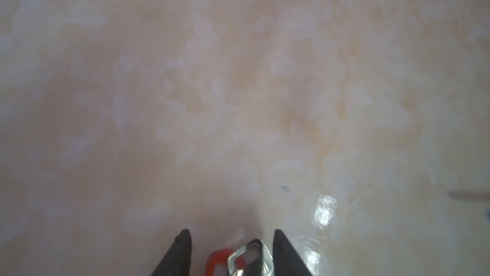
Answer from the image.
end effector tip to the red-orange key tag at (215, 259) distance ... 0.7 inches.
